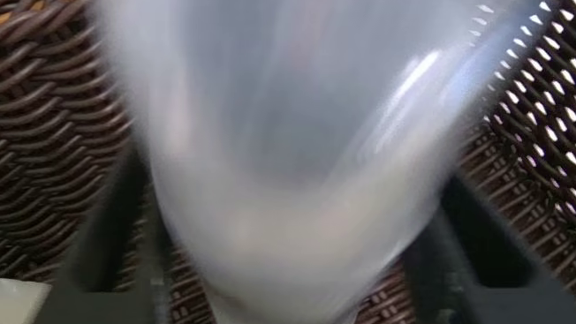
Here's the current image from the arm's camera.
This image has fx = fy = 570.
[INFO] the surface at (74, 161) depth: 18.1 cm.
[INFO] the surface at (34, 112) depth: 15.7 cm.
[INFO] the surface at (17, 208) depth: 18.5 cm.
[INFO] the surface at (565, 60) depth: 20.3 cm.
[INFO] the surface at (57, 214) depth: 19.8 cm.
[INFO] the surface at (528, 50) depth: 21.4 cm.
